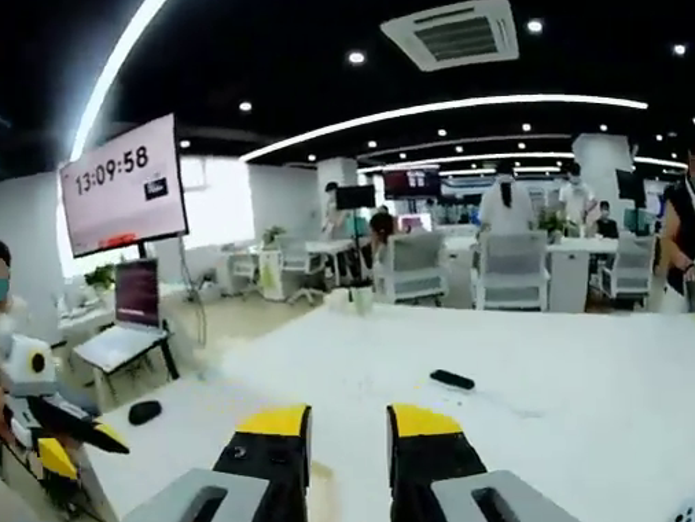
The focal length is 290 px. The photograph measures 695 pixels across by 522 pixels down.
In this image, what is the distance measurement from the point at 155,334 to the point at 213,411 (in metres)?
0.38

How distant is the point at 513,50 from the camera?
1.62 m

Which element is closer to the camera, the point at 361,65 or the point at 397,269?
the point at 397,269

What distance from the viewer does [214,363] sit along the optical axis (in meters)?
0.71

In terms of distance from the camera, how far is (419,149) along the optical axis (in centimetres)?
551.7

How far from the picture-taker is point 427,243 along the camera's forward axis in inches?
82.13

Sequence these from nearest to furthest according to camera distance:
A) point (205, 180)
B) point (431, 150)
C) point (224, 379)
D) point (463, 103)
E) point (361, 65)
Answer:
point (224, 379) → point (361, 65) → point (463, 103) → point (205, 180) → point (431, 150)

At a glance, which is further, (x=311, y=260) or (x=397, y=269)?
(x=311, y=260)

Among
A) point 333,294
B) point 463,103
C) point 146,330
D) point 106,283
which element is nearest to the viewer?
point 146,330

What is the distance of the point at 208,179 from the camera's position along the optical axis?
186.80 inches

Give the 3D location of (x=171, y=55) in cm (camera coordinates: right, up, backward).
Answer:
(-164.7, 194.0, -182.4)

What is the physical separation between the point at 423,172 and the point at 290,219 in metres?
3.99

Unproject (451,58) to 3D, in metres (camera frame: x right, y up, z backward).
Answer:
(0.884, 1.759, -1.942)

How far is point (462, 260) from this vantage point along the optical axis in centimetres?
258.7

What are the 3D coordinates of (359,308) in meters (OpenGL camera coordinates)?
(0.045, -0.182, -1.104)

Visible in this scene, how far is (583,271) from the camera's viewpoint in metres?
2.00

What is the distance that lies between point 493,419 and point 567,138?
6.45 metres

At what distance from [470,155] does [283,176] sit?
13.225ft

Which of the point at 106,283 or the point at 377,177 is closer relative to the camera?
the point at 106,283

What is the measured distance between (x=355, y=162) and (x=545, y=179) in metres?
4.25

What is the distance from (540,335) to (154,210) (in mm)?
1204

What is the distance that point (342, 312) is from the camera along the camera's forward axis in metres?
1.18

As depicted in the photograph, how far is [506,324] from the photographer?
2.812ft
